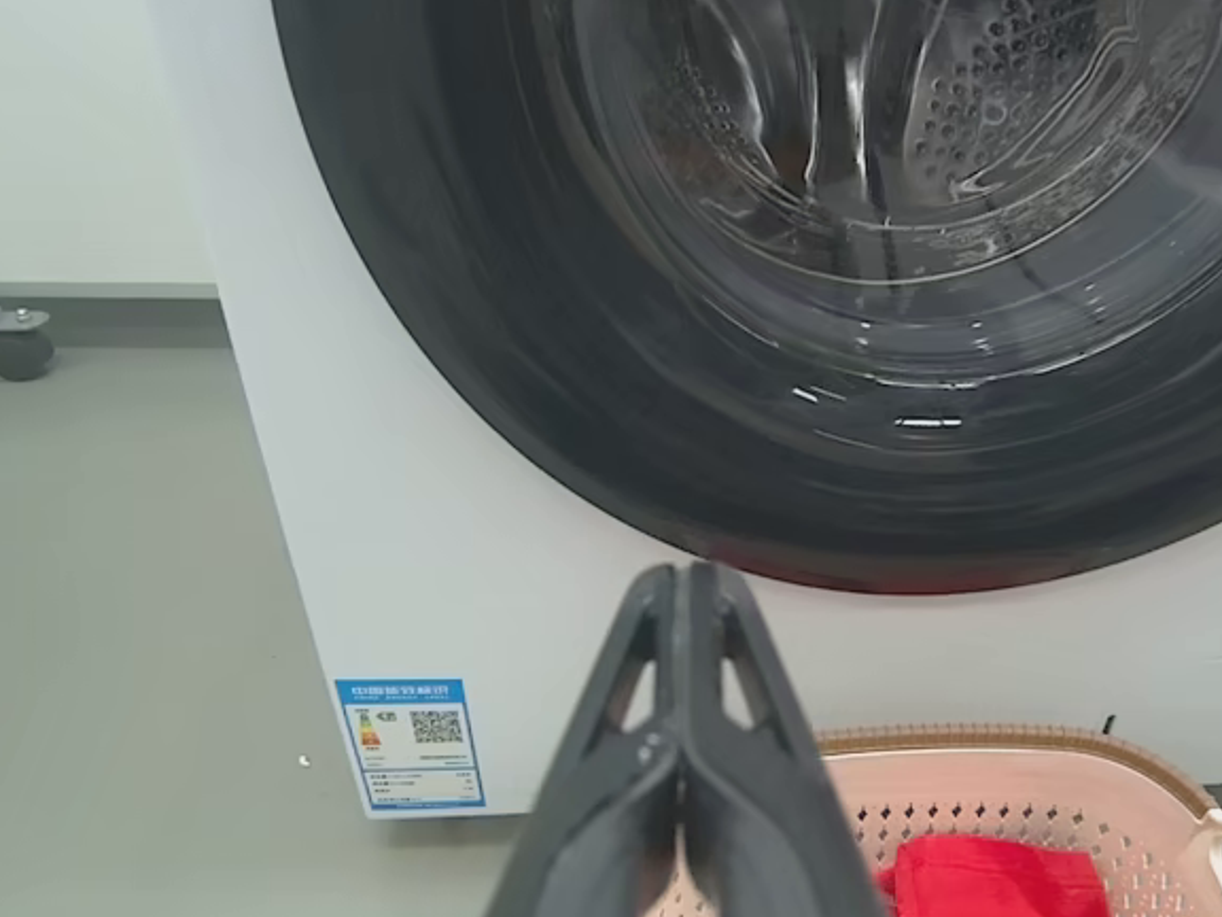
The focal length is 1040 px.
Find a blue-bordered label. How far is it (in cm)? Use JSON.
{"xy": [408, 714], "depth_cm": 56.4}
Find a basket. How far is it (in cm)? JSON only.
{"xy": [1059, 788], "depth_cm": 50.6}
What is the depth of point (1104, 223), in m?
0.454
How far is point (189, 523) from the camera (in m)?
0.887
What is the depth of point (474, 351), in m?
0.420
